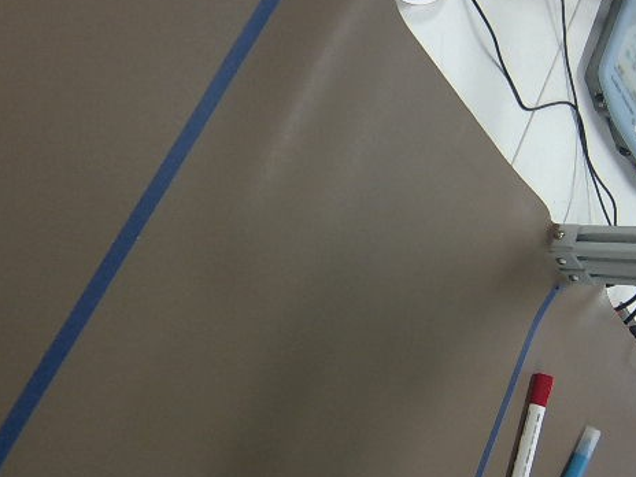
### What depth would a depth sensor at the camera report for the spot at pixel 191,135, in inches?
14.4

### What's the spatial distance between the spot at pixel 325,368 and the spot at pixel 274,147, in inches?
6.1

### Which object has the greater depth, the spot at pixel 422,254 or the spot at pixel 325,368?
spot at pixel 422,254

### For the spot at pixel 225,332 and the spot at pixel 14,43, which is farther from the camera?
spot at pixel 225,332

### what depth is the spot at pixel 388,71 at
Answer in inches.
18.6

